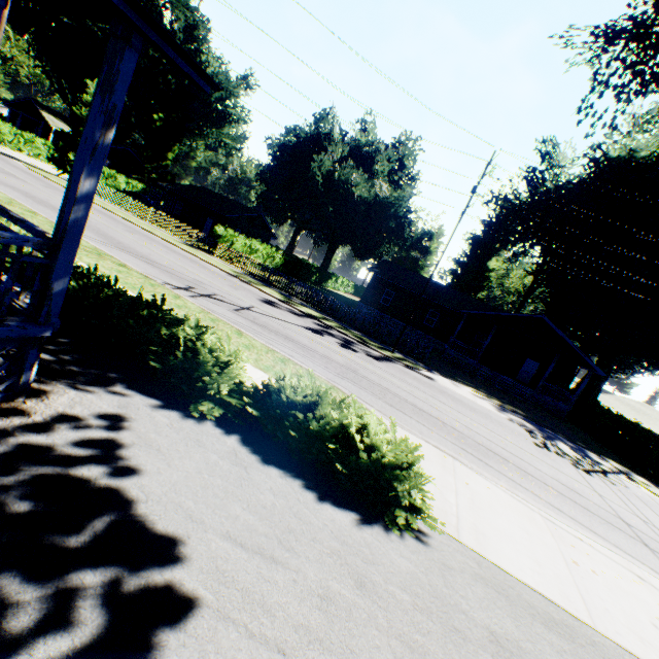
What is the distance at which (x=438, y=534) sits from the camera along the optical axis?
530 centimetres

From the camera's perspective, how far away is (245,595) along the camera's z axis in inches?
123

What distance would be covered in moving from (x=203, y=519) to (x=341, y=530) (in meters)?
1.85

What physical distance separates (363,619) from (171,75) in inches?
2740

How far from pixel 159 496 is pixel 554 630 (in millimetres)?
5477

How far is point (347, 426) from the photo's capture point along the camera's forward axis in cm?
562

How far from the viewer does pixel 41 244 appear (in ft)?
11.9

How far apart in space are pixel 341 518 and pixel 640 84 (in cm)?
1570

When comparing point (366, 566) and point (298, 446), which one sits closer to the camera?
point (366, 566)

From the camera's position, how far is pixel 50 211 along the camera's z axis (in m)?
15.4

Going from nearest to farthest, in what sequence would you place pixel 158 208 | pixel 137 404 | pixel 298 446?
pixel 137 404, pixel 298 446, pixel 158 208

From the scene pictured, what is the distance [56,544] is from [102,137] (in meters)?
4.03

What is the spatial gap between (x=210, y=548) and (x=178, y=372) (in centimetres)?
300

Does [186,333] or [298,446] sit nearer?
[298,446]

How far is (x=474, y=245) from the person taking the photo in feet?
186

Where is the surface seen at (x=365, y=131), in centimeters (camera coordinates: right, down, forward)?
(466, -2602, 4325)

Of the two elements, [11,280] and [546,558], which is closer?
[11,280]

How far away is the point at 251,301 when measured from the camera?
53.3 ft

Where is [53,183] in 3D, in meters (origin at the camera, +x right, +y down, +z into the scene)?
(-20.92, -11.03, 24.94)

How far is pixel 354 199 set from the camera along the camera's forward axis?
40.1 meters

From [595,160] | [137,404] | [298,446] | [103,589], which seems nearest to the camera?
[103,589]

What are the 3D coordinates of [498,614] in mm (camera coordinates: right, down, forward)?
(2209, 3713, 4297)

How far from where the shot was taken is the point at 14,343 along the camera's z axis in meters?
3.86
